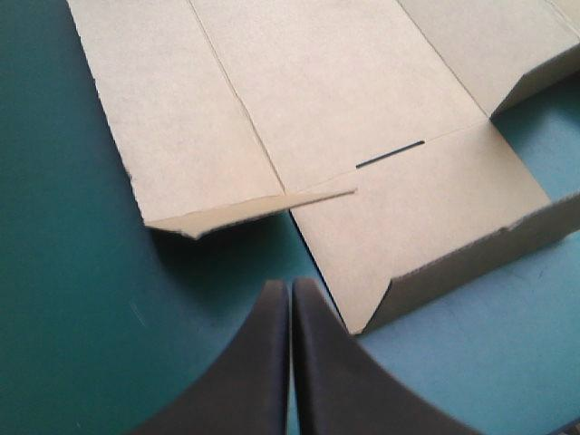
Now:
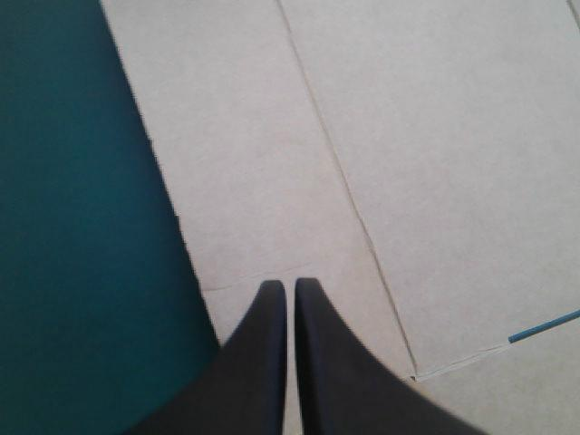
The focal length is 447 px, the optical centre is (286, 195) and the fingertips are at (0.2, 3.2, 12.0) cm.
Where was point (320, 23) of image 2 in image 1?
out of view
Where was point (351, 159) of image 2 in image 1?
[232, 63]
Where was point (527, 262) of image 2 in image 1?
[365, 118]
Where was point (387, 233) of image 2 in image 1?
[259, 106]
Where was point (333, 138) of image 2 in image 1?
[218, 51]
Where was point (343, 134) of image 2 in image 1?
[226, 49]
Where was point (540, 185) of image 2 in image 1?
[370, 72]
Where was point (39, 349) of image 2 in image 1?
out of view
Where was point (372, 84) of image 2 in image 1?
[247, 21]
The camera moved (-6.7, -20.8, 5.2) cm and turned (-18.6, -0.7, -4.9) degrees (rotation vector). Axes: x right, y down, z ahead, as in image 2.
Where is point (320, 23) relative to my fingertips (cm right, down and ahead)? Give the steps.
Same point in image 1: out of view, so can't triangulate
Depth by eye ≈ 28.5 cm
Right of the camera = (x − centre x) × depth / focal length = (320 − 286) × 28.5 / 447 = 2.2 cm
Down from the camera = (y − centre y) × depth / focal length = (23 − 195) × 28.5 / 447 = -11.0 cm
From the fingertips = (right, down, depth) − fingertips = (2.2, -11.0, 28.5) − (0.2, 3.2, 12.0) = (2.0, -14.2, 16.5) cm
Between the fingers? no
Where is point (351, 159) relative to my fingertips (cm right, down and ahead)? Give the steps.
Same point in image 1: (232, 63)
Lens distortion: small
With the camera's turn undone = (232, 63) rotated by (18.6, 0.7, 4.9) degrees = (249, -123)
Shift in y = -123 − 159 = -282 px
Pixels from centre = -123 − 195 = -318 px
Depth = (focal length × move down − pixels from centre × move ahead) / shift = (447 × (-20.8) − (-318) × 5.2) / (-282) = (-9297.6 − (-1653.6)) / (-282) = -7644 / (-282) = 27.1 cm
Right of the camera = (x − centre x) × depth / focal length = (351 − 286) × 27.1 / 447 = 3.9 cm
Down from the camera = (y − centre y) × depth / focal length = (159 − 195) × 27.1 / 447 = -2.2 cm
From the fingertips = (right, down, depth) − fingertips = (3.9, -2.2, 27.1) − (0.2, 3.2, 12.0) = (3.7, -5.4, 15.1) cm
Between the fingers? no
